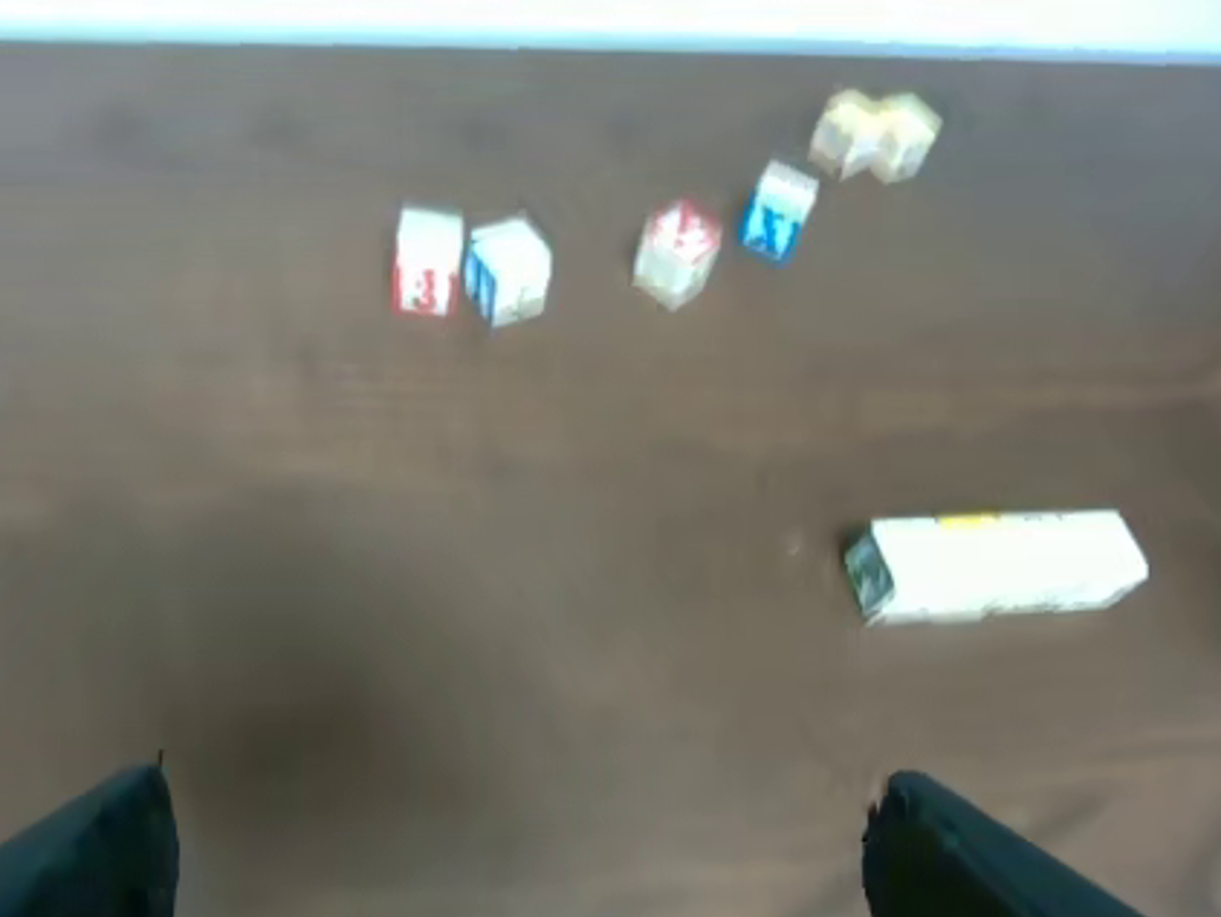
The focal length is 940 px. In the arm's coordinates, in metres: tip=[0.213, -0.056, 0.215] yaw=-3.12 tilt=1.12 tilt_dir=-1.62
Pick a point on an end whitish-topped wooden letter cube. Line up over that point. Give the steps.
End whitish-topped wooden letter cube: at (507, 253)
Going straight down, the gripper lands: below the picture
Offset right in the picture ≈ 0.020 m
Offset up in the picture ≈ 0.323 m
Picture right, in the arm's axes = (cos(yaw), sin(yaw)) = (cos(-3.12), sin(-3.12)) = (-1.000, -0.022)
Picture up, in the arm's axes = (-sin(yaw), cos(yaw)) = (0.022, -1.000)
Move = offset right · picture right + offset up · picture up = 0.020 · (-1.000, -0.022) + 0.323 · (0.022, -1.000) = (-0.013, -0.323) m
Target = tip + move = (0.213, -0.056) + (-0.013, -0.323) = (0.200, -0.379) m
Distance to move = √((-0.013)² + (-0.323)²) = 0.323 m
Lined up before the move (within 0.02 m)? 0.323 ≥ 0.02, so no
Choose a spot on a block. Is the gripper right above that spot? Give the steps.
Block: at (681, 238)
Going straight down, the gripper lands: below the picture
Offset right in the picture ≈ 0.107 m
Offset up in the picture ≈ 0.350 m
Picture right, in the arm's axes = (cos(yaw), sin(yaw)) = (cos(-3.12), sin(-3.12)) = (-1.000, -0.022)
Picture up, in the arm's axes = (-sin(yaw), cos(yaw)) = (0.022, -1.000)
Move = offset right · picture right + offset up · picture up = 0.107 · (-1.000, -0.022) + 0.350 · (0.022, -1.000) = (-0.099, -0.352) m
Target = tip + move = (0.213, -0.056) + (-0.099, -0.352) = (0.114, -0.408) m
Distance to move = √((-0.099)² + (-0.352)²) = 0.366 m
Lined up (within 0.02 m)? 0.366 ≥ 0.02, so no
